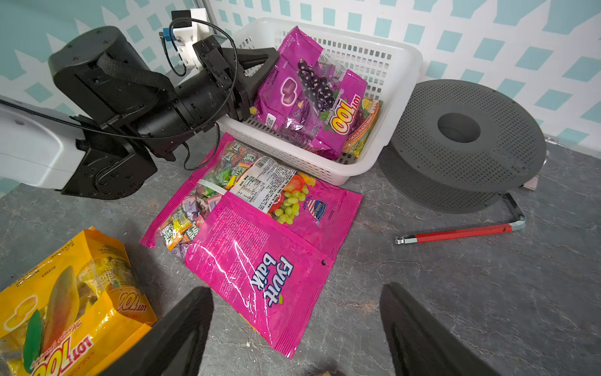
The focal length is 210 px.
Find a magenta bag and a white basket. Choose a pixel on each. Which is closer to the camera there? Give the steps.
Magenta bag: pixel (310, 97), depth ≈ 31.5 cm
White basket: pixel (387, 61), depth ≈ 37.8 cm
Comparison: 31.5 < 37.8
Answer: magenta bag
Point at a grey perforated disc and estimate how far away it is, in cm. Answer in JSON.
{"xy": [491, 158], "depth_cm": 27.9}
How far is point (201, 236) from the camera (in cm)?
28.7
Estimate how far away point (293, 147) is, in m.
0.28
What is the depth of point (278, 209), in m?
0.31
